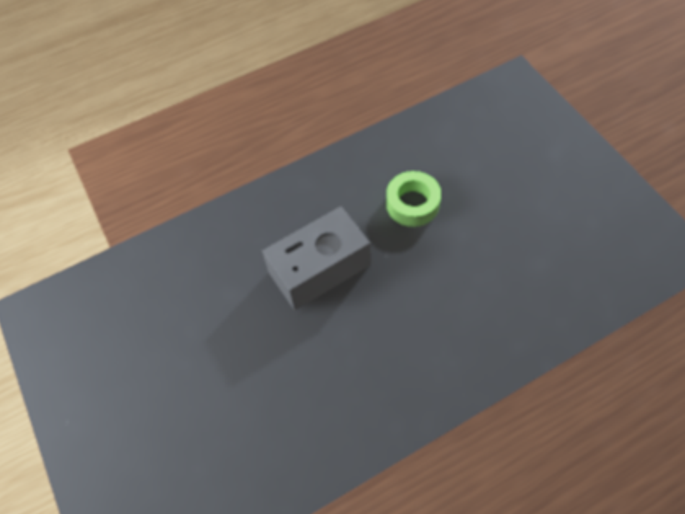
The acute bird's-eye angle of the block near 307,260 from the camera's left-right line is 33°.
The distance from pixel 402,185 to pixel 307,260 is 13 cm.
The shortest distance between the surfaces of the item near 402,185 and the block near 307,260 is 5 cm.
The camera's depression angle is 61°.
